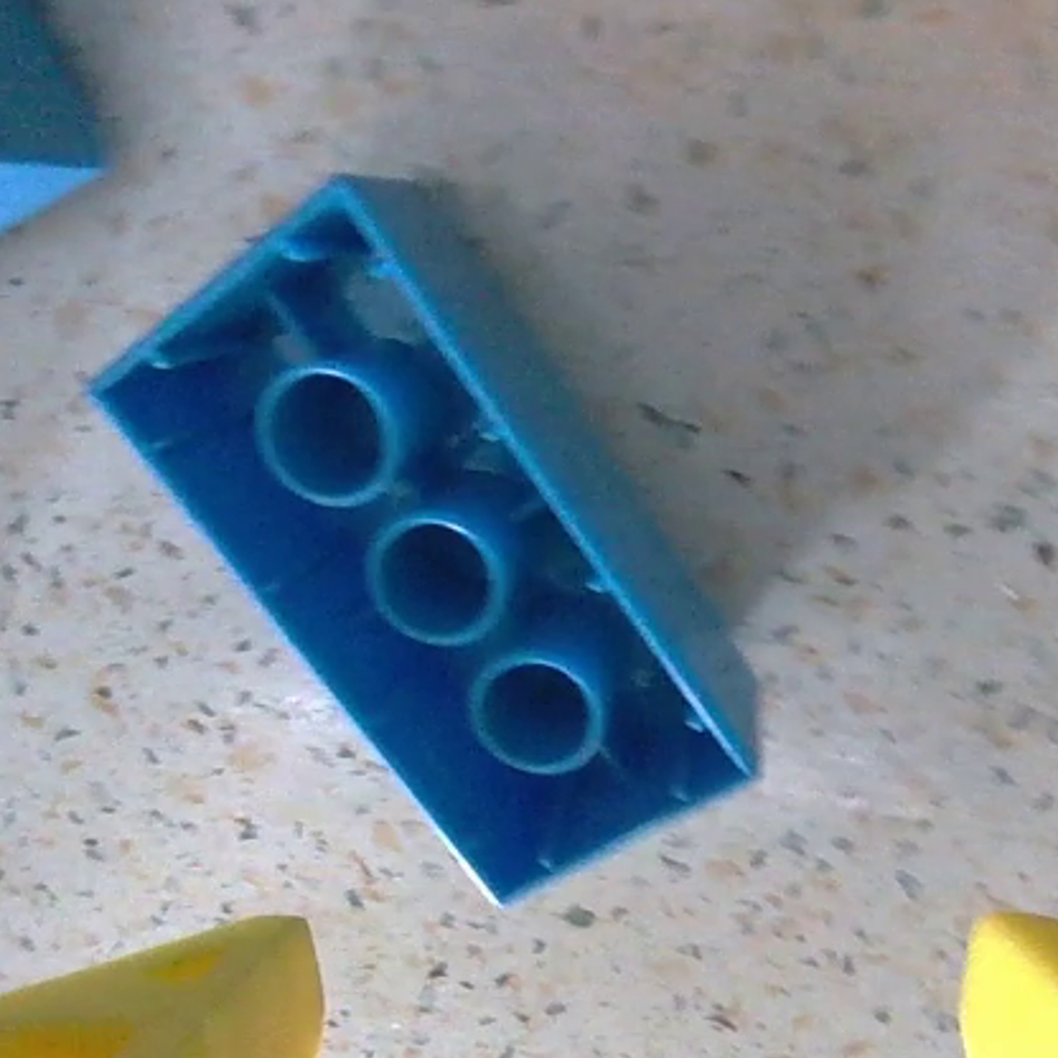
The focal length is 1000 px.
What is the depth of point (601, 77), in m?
0.10
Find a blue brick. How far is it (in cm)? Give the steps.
Position in the image: (370, 459)
Edges: (239, 261), (676, 813)
Size in pixels = sqrt((676 - 239)**2 + (813 - 261)**2) = 704 px
Actual size ~ 6.5 cm
Distance = focal length * actual size / size in pixels = 1000 * 6.5 / 704 = 9.2 cm
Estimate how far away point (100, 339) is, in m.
0.11
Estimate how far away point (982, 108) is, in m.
0.09
